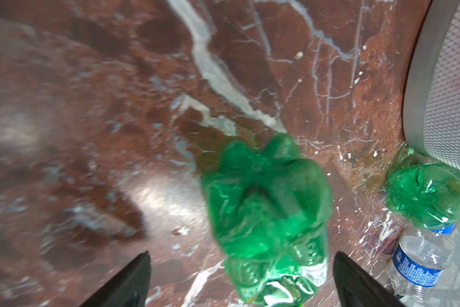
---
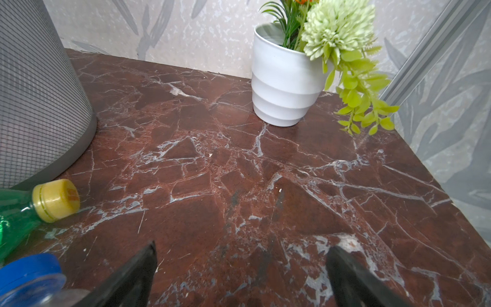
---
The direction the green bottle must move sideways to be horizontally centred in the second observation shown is right.
